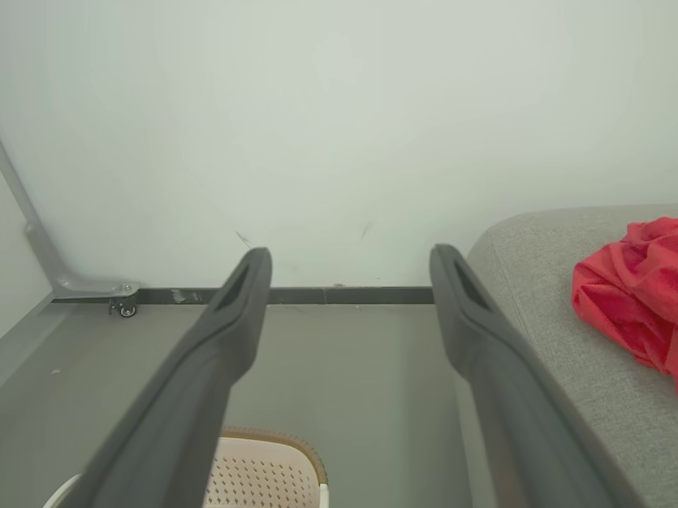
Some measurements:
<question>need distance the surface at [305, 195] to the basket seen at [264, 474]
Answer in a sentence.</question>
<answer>A string stretched from the surface at [305, 195] to the basket seen at [264, 474] would measure 50.2 centimeters.</answer>
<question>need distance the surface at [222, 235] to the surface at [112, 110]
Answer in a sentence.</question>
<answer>A string stretched from the surface at [222, 235] to the surface at [112, 110] would measure 31.3 centimeters.</answer>
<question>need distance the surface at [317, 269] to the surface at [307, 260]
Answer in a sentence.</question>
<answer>A string stretched from the surface at [317, 269] to the surface at [307, 260] would measure 3.0 centimeters.</answer>
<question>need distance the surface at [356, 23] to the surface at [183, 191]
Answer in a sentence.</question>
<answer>A string stretched from the surface at [356, 23] to the surface at [183, 191] would measure 45.9 centimeters.</answer>
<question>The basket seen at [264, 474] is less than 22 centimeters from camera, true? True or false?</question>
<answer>false</answer>
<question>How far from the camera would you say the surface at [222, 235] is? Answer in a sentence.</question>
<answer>The estimated depth of the surface at [222, 235] from the camera is 87.9 centimeters.</answer>
